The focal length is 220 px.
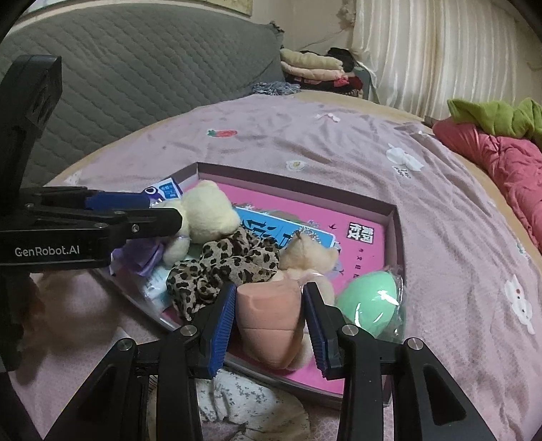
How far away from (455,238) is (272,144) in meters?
0.37

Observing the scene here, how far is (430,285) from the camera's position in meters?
0.17

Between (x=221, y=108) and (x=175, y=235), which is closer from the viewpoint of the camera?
(x=175, y=235)

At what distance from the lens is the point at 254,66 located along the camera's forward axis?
44.77 inches

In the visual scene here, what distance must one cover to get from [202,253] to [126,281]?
75mm

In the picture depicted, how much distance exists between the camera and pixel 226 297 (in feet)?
0.32

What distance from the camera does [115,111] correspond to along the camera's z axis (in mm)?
509

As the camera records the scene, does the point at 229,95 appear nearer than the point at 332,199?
No

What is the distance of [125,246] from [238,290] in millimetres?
90

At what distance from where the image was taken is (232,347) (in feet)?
0.40

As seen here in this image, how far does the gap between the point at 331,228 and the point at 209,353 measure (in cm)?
20.9

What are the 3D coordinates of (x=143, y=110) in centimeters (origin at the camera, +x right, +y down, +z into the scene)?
(-44.4, -39.0, 61.1)

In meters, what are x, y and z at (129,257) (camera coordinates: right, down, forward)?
(-0.099, 0.025, 0.130)

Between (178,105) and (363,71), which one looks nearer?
(178,105)

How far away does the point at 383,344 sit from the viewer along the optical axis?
6.7 centimetres

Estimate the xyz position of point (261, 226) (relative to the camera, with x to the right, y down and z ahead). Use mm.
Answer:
(-11, 7, 245)

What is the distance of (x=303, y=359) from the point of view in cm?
11.1

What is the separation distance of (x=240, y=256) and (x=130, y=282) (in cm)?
10.1

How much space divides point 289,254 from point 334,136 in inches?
16.53

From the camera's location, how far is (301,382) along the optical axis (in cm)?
11.3

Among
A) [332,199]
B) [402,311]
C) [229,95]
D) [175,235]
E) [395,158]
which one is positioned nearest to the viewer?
[402,311]

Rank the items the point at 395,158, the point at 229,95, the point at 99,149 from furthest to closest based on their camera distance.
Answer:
the point at 229,95, the point at 99,149, the point at 395,158

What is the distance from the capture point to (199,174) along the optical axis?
338 millimetres
